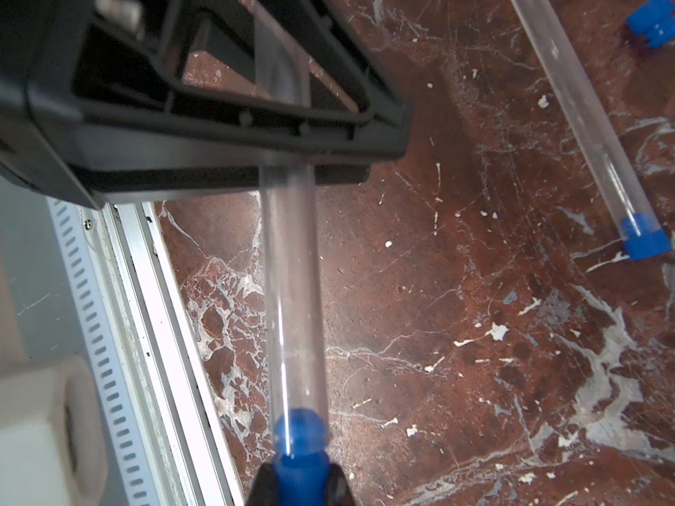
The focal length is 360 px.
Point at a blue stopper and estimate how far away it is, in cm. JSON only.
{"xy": [654, 22], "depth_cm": 17.5}
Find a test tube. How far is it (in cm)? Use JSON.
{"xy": [640, 229], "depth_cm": 17.9}
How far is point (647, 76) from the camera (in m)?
0.187
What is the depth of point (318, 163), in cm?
9.0
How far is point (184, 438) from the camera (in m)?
0.315
